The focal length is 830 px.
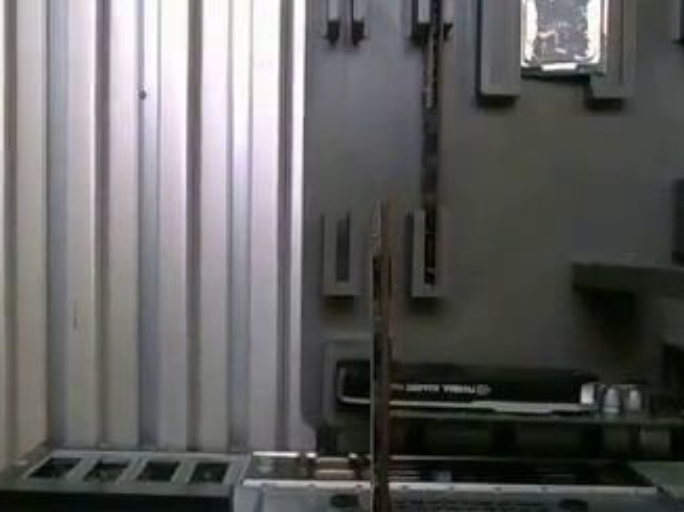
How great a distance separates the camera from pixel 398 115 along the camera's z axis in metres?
0.35

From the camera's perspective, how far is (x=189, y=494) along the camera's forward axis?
0.736 ft

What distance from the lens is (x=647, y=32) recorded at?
35.6 centimetres

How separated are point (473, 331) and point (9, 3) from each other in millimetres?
242

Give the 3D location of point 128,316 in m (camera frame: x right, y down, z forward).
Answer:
(-0.092, 0.026, 0.353)

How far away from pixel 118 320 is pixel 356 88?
14.2 cm

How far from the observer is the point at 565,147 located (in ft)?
1.17

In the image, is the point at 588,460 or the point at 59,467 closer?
the point at 59,467

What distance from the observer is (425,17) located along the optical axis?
0.34 meters

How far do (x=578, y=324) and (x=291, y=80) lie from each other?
0.530 ft

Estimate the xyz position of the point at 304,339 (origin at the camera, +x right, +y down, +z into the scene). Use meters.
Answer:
(-0.016, 0.036, 0.351)

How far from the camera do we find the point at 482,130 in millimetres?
354

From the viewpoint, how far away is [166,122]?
0.35 meters

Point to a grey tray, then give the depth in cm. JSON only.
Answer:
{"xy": [530, 182], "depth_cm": 35.5}

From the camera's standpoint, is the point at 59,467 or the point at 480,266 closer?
the point at 59,467

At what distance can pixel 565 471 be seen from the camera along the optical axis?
0.34 m

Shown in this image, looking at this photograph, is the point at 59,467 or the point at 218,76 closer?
the point at 59,467

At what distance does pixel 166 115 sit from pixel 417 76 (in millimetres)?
108

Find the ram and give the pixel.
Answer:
(377,350)
